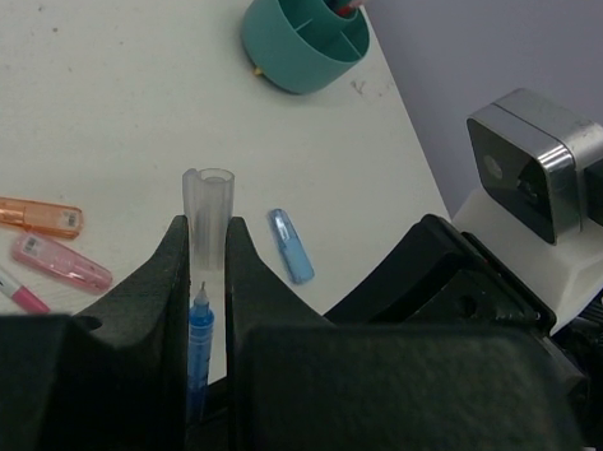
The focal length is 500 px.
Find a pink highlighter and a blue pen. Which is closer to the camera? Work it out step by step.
Pink highlighter: pixel (36, 251), depth ~ 40.1 cm
Blue pen: pixel (301, 272), depth ~ 53.8 cm
Depths: 40.1 < 53.8
Closer to the camera: pink highlighter
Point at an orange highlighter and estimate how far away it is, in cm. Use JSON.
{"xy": [50, 219], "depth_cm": 41.6}
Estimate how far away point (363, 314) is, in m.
0.194
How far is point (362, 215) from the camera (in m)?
0.641
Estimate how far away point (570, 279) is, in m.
0.162
